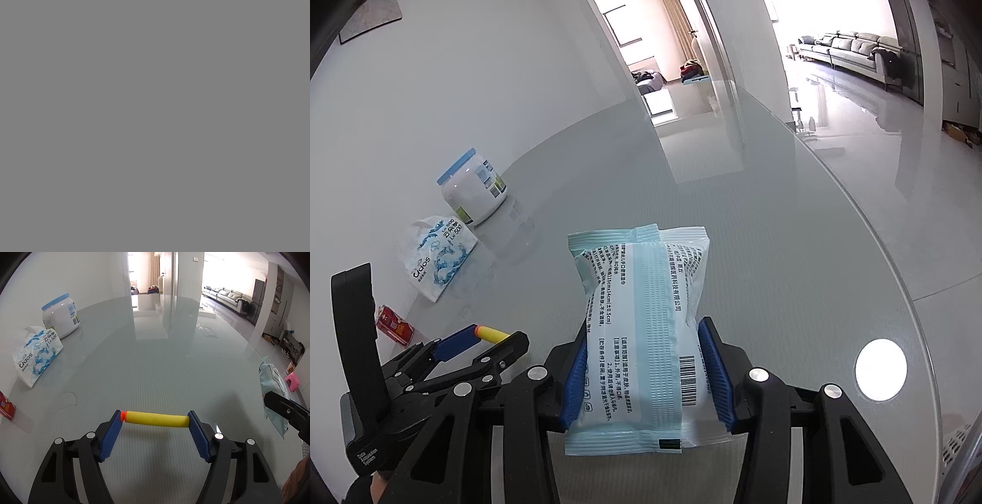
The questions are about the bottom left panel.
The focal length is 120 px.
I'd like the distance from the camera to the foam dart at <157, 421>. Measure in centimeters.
Roughly 11.2 cm from the viewpoint.
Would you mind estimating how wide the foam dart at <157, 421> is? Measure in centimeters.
roughly 1.3 cm
